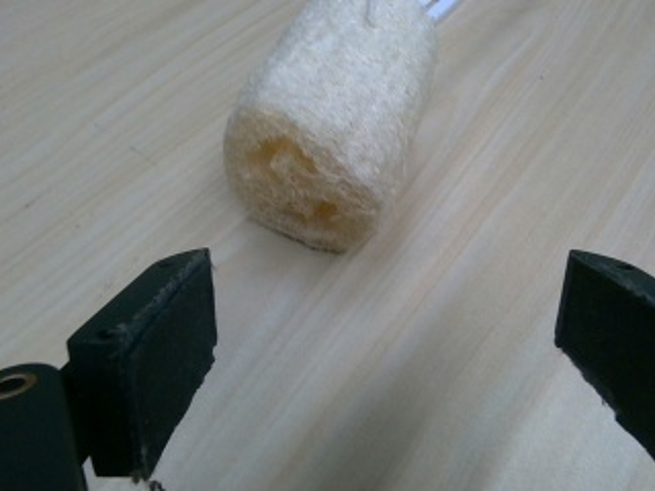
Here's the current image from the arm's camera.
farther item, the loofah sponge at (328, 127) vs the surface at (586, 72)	the surface at (586, 72)
